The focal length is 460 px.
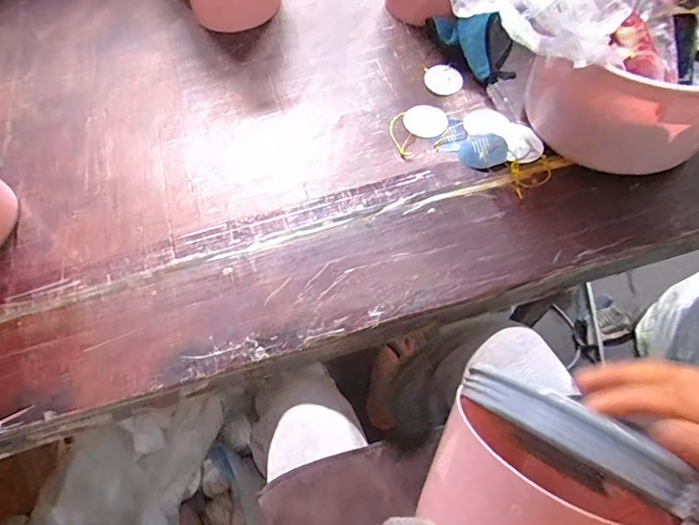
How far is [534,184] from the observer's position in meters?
0.52

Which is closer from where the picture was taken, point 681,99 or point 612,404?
point 612,404

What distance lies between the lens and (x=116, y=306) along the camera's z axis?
47.2 centimetres

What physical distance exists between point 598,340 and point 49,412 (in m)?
1.17

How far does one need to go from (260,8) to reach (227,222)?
383mm

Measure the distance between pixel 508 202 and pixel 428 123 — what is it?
0.14 metres

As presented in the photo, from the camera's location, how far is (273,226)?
515 mm

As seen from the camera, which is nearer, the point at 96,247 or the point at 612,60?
the point at 612,60

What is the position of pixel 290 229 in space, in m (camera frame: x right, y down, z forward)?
(-0.067, -0.038, 0.511)

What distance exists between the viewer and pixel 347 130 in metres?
0.59

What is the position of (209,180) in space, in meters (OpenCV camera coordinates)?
(-0.173, -0.101, 0.552)

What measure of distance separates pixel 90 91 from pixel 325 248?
17.73 inches

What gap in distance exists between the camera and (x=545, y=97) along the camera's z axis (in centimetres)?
52.1

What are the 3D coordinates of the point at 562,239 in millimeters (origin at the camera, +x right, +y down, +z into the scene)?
(222, -25, 499)

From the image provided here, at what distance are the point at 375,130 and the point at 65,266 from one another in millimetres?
402

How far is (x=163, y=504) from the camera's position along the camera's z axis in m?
0.73

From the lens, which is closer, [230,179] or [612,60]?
[612,60]

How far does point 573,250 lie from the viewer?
0.49 meters

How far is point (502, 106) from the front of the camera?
0.61m

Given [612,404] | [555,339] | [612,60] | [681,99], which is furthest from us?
[555,339]

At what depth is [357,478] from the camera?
0.43 meters

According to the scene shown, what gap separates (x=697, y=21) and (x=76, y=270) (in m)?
0.73

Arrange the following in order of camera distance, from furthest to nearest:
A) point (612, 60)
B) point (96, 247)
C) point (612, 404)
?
point (96, 247) → point (612, 60) → point (612, 404)
